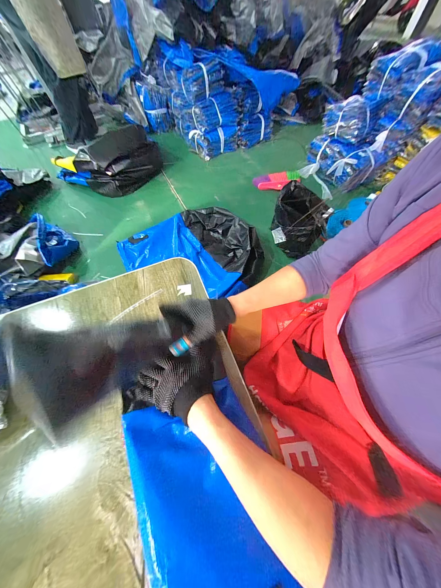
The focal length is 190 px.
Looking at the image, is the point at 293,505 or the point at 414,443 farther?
the point at 293,505

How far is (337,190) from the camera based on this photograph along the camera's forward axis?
133.3 centimetres

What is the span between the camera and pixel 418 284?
0.160 meters

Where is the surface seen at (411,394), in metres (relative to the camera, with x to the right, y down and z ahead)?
(0.173, 0.092, 0.171)

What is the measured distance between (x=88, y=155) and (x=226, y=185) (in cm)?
89.8

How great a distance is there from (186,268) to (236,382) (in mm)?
291

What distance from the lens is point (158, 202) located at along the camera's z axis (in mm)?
1347

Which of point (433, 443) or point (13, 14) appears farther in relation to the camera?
point (13, 14)

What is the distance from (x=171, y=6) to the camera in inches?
44.95

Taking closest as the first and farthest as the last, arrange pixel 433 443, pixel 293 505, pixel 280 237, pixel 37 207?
pixel 433 443 < pixel 293 505 < pixel 280 237 < pixel 37 207

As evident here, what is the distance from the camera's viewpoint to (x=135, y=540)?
0.267 m

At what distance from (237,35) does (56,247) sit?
1.936 metres

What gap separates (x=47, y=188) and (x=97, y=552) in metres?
1.933

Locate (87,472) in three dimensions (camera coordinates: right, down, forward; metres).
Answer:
(-0.214, 0.287, 0.303)

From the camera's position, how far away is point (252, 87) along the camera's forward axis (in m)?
1.432

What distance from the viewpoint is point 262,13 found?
1587 millimetres

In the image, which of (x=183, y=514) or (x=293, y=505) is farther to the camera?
(x=183, y=514)

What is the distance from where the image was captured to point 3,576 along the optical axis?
0.254 meters

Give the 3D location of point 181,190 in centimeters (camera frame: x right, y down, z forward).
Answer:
(-29.6, -78.3, 142.0)

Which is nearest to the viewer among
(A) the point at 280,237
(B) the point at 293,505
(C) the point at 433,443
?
(C) the point at 433,443

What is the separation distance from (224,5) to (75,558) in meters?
2.534

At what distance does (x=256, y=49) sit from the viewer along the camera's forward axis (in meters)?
1.644

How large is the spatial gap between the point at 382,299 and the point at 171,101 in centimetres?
225.2
